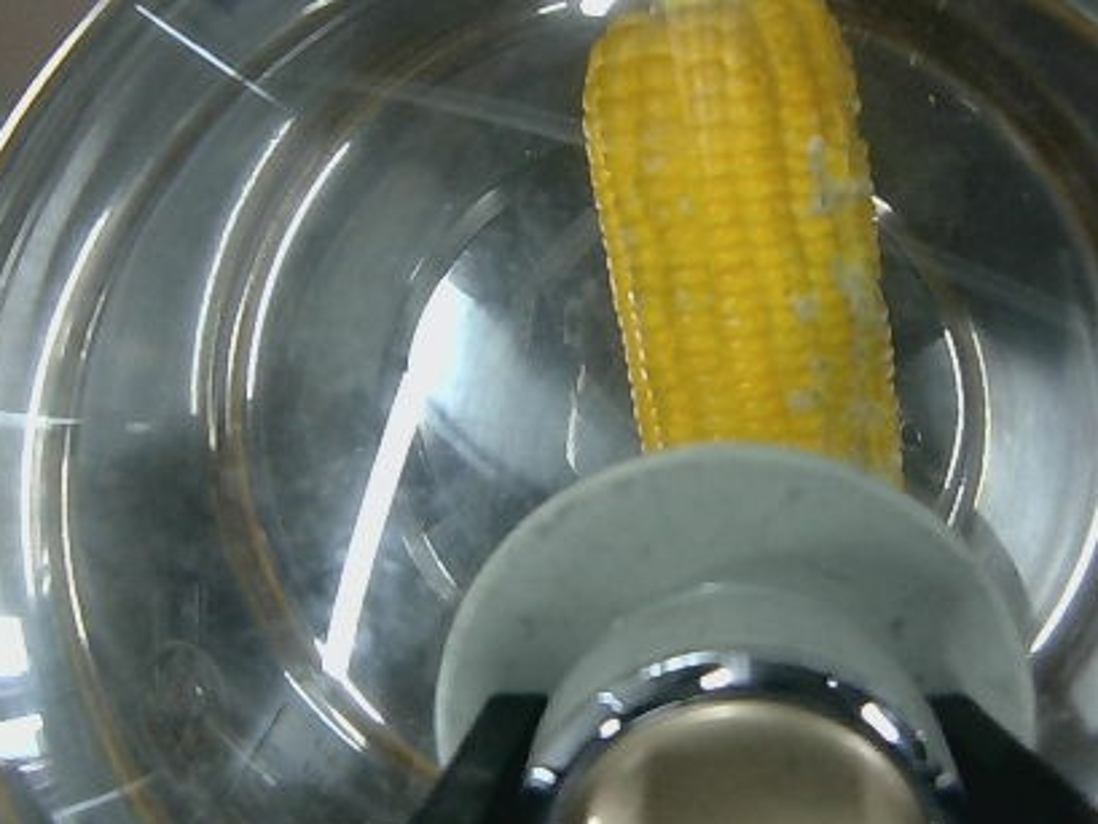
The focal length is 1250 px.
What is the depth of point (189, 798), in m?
0.211
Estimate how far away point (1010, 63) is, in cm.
21.4
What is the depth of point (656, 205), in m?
0.220
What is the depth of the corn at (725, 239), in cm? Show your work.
Physical size ≈ 4.9 cm
Opposite edges: (607, 254), (876, 221)
Apparent size = √((876 − 607)² + (254 − 221)²) = 271 px
Depth = focal length × physical size / apparent size = 1250 × 4.9 / 271 = 22.6 cm
